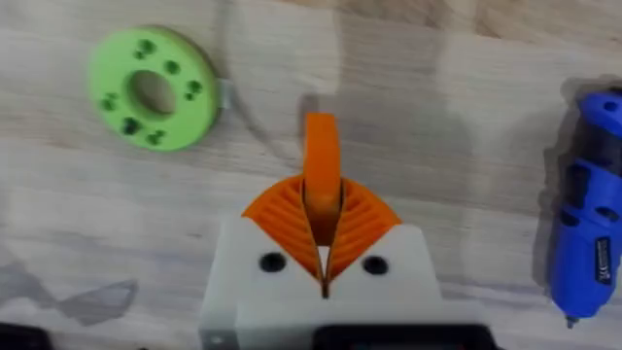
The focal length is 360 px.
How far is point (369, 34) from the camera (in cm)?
24.8
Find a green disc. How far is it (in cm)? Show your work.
Position in the image: (148, 49)
Edges: (89, 88), (217, 88)
Size in pixels = 217 - 89 = 128 px
Real size ≈ 9.0 cm
Distance from the camera = focal length * real size / size in pixels = 360 * 9.0 / 128 = 25.3 cm
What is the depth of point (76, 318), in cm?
40.2
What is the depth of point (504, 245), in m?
0.330
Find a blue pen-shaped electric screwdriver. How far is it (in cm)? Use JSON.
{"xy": [588, 249], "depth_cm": 27.9}
